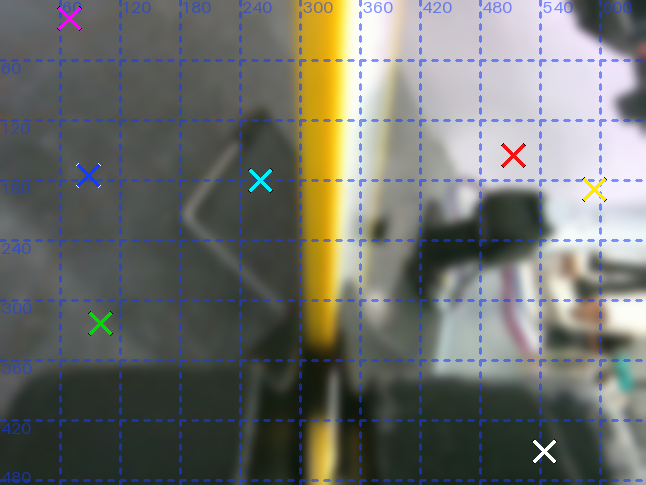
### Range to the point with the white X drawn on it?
Roughly 3.0 centimeters

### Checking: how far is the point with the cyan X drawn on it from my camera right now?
Roughly 31.1 centimeters

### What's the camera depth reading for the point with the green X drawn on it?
Roughly 18.8 centimeters

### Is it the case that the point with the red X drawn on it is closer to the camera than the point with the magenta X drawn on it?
Nope

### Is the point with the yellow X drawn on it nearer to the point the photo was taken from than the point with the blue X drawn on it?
Nope

